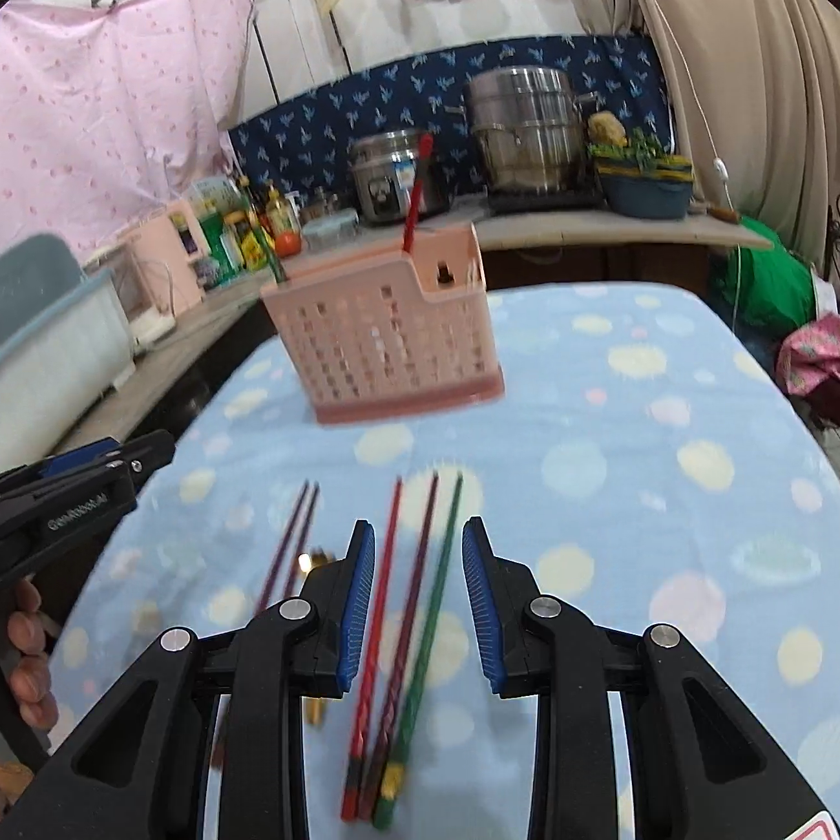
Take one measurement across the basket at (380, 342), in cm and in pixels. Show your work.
Real span ≈ 16.0 cm
Opposite edges: (364, 246), (402, 415)
Span in the image = √((402 − 364)² + (415 − 246)²) = 173 px
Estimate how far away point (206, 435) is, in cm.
44.1
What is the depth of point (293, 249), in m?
0.97
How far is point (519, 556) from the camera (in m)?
0.23
